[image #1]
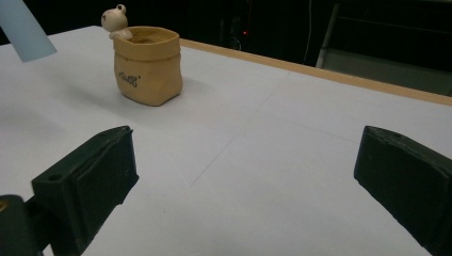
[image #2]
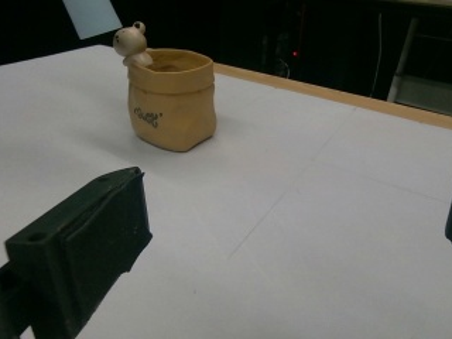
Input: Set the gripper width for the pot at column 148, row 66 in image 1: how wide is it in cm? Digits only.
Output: 7.8
